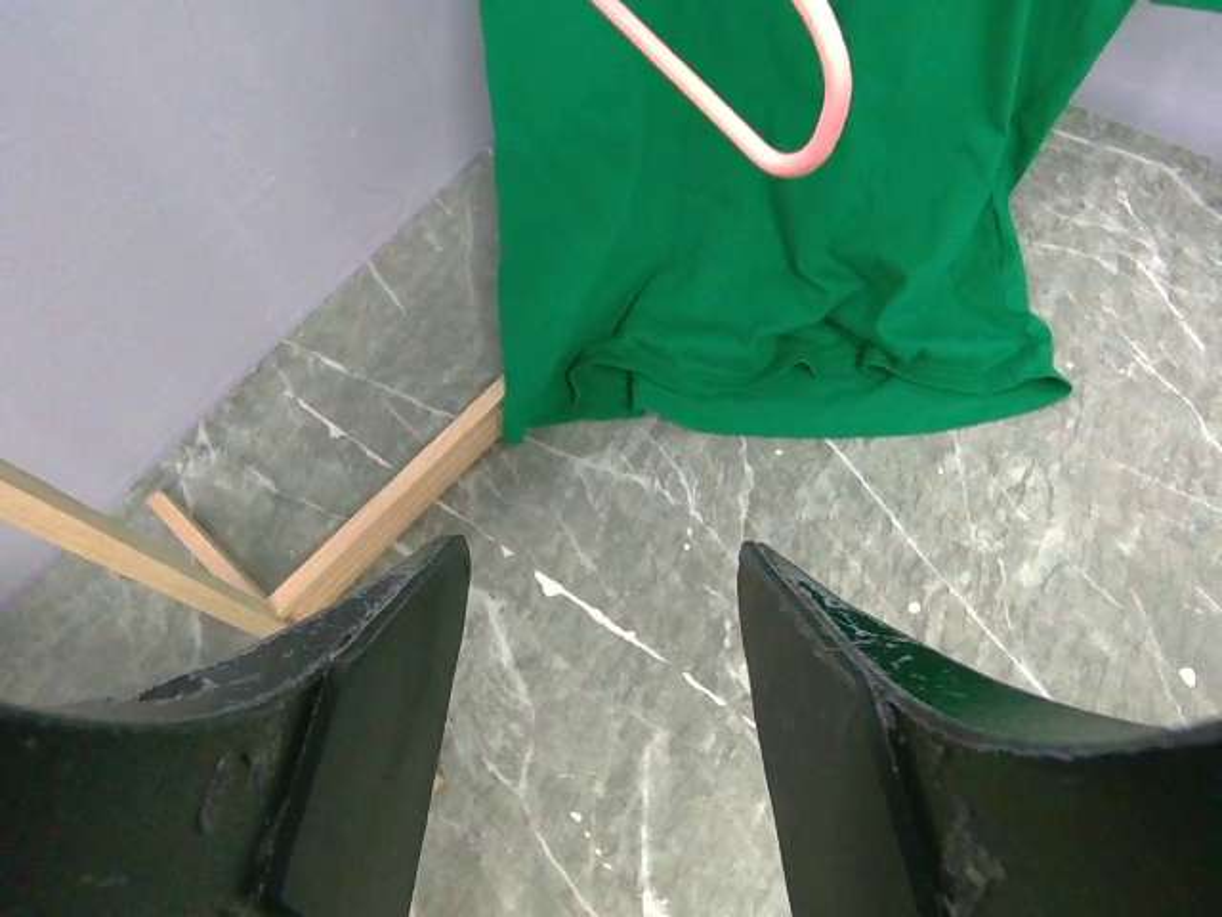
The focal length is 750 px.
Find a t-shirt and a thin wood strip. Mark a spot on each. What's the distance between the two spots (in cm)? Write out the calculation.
T-shirt: pixel (701, 291), depth ≈ 52.8 cm
Thin wood strip: pixel (350, 553), depth ≈ 45.7 cm
Difference across the image ≈ 28.5 cm
Depth difference = 52.8 - 45.7 = 7.1 cm
Total distance = sqrt(difference across the image^2 + depth difference^2) = sqrt(28.5^2 + 7.1^2) = 29.4 cm
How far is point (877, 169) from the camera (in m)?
0.47
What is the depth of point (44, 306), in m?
0.41
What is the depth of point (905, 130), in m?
0.45
